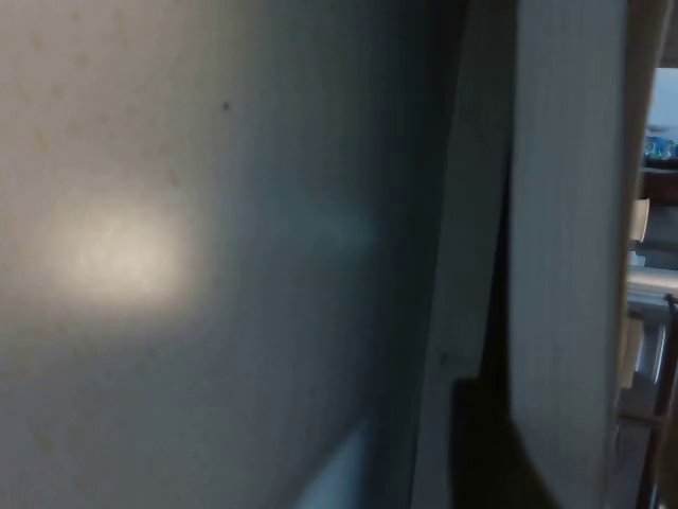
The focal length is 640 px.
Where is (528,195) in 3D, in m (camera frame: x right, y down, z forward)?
(0.028, -0.010, 0.092)

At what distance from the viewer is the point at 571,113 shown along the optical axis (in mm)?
88

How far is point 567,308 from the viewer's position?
3.56 inches

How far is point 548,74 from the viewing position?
88 millimetres

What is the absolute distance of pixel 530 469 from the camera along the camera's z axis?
0.080 m

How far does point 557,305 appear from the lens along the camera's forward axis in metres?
0.091

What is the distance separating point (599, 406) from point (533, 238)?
2.5 cm

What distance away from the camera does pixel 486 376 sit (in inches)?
4.64

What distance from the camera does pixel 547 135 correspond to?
0.294 feet

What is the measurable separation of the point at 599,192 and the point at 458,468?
41 mm

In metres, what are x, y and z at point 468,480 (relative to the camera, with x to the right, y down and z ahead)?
(0.016, 0.026, 0.077)

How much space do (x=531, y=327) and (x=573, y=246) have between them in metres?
0.013

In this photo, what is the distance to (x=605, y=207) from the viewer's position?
8.6 centimetres

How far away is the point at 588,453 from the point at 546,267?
0.027 meters

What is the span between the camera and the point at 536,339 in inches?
3.65

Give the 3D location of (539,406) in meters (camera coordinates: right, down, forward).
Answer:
(0.029, 0.020, 0.091)

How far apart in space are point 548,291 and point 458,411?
0.90 inches
